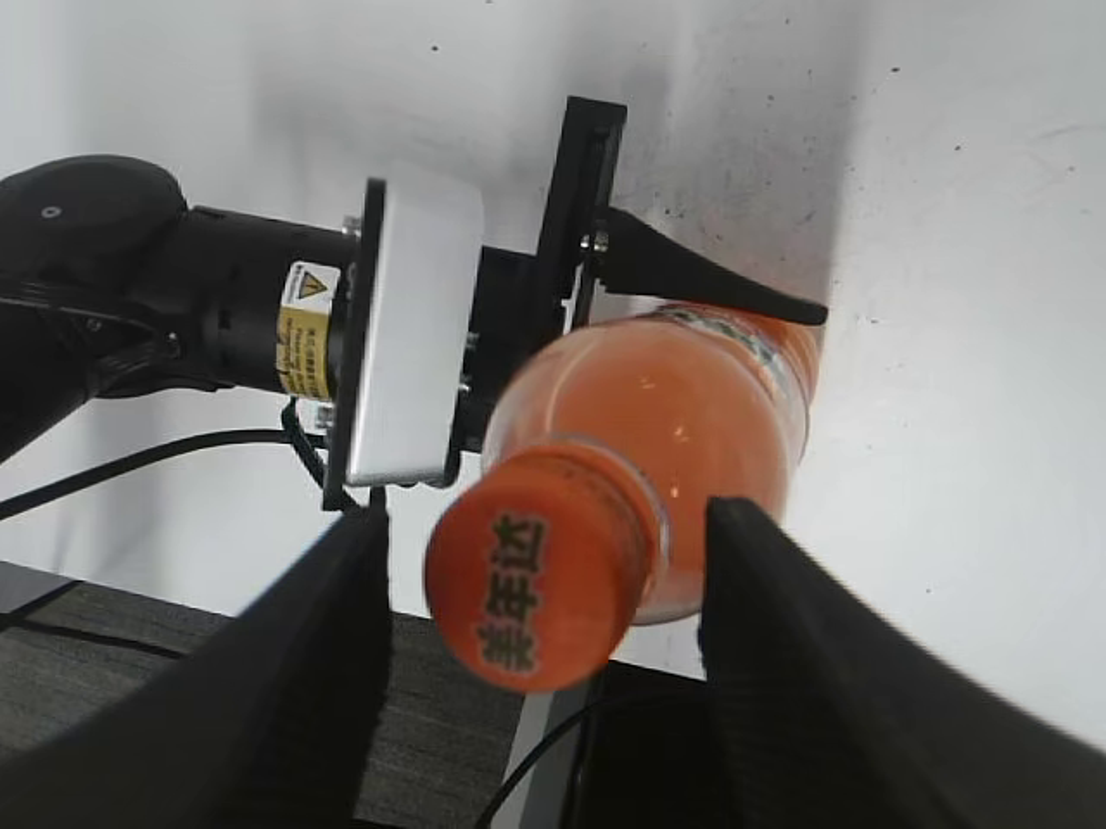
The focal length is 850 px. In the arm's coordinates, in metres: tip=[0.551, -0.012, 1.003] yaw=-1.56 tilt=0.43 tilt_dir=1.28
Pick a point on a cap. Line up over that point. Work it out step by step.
Cap: at (540, 588)
Spot straight below the gripper: (548, 561)
Offset right in the image ≈ 0.004 m
Offset up in the image ≈ 0.002 m
Image right, in the arm's axes = (cos(yaw), sin(yaw)) = (cos(-1.56), sin(-1.56)) = (0.011, -1.000)
Image up, in the arm's axes = (-sin(yaw), cos(yaw)) = (1.000, 0.011)
Move = offset right × image right + offset up × image up = 0.004 × (0.011, -1.000) + 0.002 × (1.000, 0.011) = (0.002, -0.004) m
New position = tip + move = (0.551, -0.012) + (0.002, -0.004) = (0.553, -0.016) m
Length of the move = √(0.002² + (-0.004)²) = 0.004 m
Lined up to begin with (within 0.02 m)? 0.004 < 0.02, so yes
